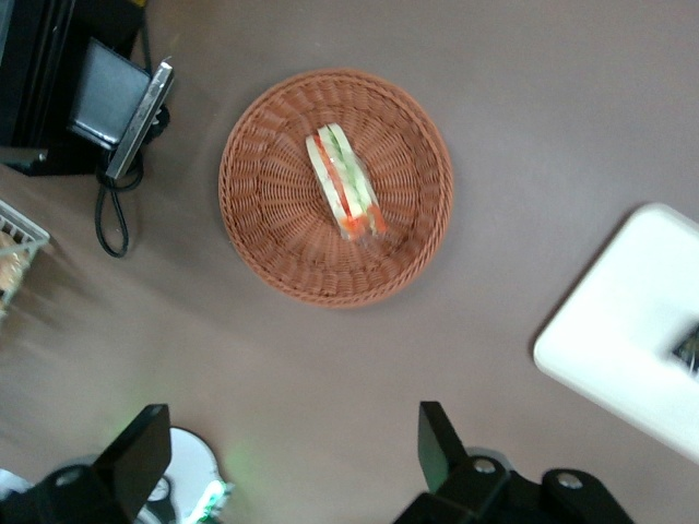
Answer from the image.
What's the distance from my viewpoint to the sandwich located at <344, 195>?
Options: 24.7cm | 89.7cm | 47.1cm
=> 47.1cm
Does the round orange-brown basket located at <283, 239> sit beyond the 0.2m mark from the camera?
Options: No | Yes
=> Yes
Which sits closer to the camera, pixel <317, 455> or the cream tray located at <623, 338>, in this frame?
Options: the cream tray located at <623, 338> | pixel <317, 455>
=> the cream tray located at <623, 338>
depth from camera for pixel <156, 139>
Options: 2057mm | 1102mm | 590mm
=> 590mm
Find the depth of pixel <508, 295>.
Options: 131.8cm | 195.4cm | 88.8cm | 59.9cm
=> 59.9cm
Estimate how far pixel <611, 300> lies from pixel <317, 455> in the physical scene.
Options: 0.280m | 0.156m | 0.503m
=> 0.503m
